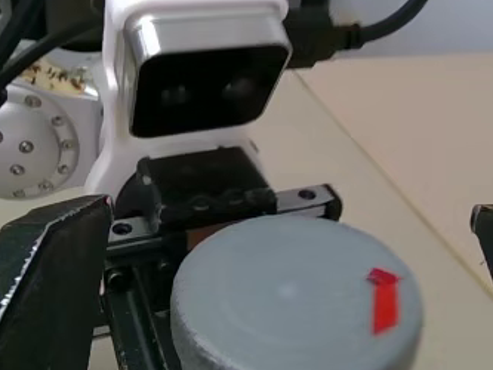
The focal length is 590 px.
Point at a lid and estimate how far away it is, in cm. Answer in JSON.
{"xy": [292, 315], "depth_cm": 9.9}
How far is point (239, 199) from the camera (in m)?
0.159
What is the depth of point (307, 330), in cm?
9.6
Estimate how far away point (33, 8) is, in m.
0.159
